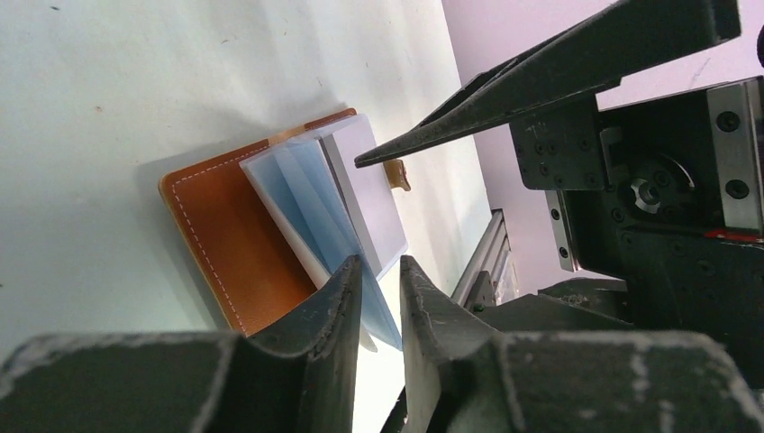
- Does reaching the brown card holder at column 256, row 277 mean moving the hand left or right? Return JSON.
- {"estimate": "left"}
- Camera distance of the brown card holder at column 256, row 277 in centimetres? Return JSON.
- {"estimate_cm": 15.8}
